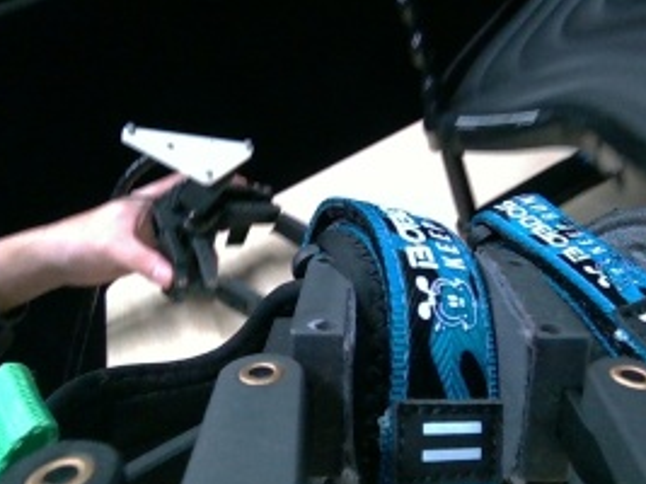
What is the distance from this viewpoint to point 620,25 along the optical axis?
27.9 cm

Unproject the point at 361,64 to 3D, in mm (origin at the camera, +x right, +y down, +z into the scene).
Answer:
(96, -428, 1267)

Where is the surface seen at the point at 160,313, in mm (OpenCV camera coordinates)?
(-148, 66, 496)

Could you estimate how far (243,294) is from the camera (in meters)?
0.403

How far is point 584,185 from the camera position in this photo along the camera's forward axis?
0.391 metres

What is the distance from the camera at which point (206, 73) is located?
3.799 ft

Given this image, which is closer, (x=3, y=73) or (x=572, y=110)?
(x=572, y=110)

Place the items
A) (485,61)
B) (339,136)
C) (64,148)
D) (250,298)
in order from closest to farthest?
(485,61) < (250,298) < (64,148) < (339,136)

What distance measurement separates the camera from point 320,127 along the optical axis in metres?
1.286

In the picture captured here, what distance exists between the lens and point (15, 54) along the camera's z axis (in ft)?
3.363

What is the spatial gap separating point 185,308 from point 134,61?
0.794 metres

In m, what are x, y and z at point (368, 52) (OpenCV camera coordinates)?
(0.113, -0.456, 1.263)

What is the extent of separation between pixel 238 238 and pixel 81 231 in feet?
0.416

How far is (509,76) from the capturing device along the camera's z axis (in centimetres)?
32.8

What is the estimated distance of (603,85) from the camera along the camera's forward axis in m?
0.259

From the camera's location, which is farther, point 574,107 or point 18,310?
point 18,310

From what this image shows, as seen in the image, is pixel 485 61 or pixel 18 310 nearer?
pixel 485 61

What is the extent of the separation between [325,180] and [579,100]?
1.277 ft

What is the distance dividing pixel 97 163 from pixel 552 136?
3.505 ft

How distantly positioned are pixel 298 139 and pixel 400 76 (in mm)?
304

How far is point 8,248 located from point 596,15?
1.528ft

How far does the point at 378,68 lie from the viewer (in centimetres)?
128.5

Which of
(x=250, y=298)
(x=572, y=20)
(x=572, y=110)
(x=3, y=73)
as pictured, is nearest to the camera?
(x=572, y=110)
